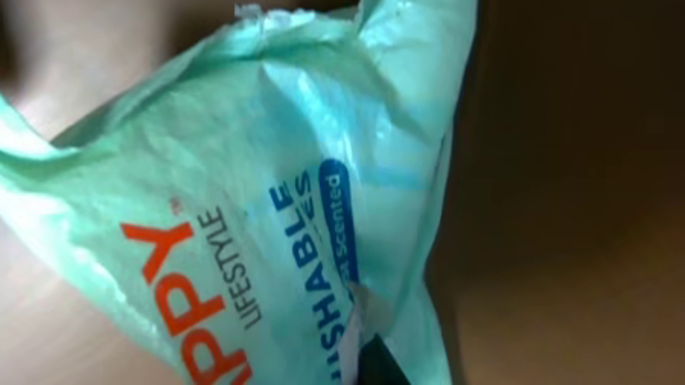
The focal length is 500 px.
The picture puts the mint-green plastic wipes packet at (265, 227) at a depth of 6.4 cm.
Point (586, 327) lies at a distance from the mint-green plastic wipes packet at (265, 227) of about 9.1 cm.
Relative to the camera, point (358, 359) sits at a depth of 7.9 cm.
From the viewpoint of this photo, point (600, 271) is 11.4 cm away.
